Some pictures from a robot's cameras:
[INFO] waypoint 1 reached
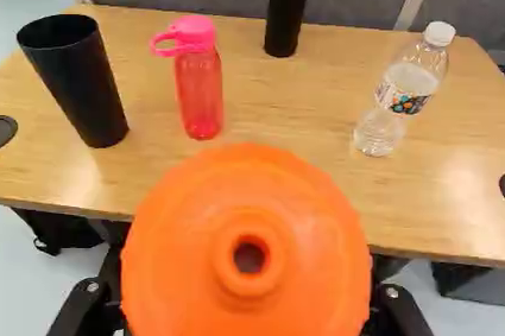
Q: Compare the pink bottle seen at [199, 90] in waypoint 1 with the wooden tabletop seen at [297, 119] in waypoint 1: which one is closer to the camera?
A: The closer one is the pink bottle.
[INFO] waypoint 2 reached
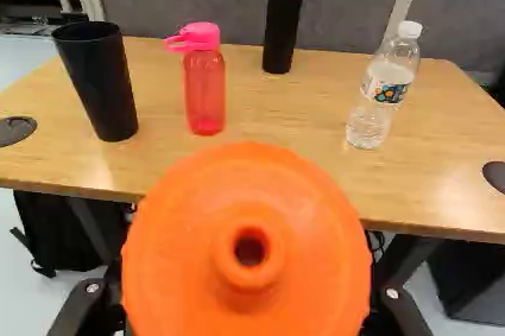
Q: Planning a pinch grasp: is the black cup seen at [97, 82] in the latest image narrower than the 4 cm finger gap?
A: No
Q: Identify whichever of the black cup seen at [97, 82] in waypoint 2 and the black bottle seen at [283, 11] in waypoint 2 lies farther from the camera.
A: The black bottle is the farther one.
